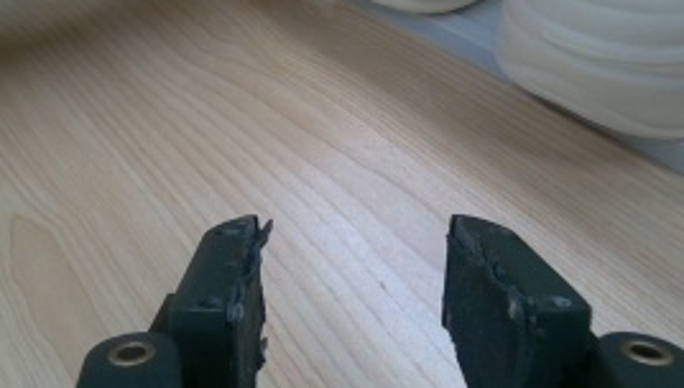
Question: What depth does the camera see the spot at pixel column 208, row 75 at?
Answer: Roughly 26.6 centimetres.

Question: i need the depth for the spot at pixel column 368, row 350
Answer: Roughly 17.8 centimetres.

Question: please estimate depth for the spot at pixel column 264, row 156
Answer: Roughly 23.2 centimetres.

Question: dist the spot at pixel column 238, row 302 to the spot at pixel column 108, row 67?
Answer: Roughly 24.8 centimetres.

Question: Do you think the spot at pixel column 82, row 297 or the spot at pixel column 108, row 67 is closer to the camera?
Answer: The spot at pixel column 82, row 297.

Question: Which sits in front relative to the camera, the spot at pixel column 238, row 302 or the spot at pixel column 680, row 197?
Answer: The spot at pixel column 238, row 302.

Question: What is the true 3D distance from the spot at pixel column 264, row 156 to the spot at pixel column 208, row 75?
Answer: Roughly 6.3 centimetres.

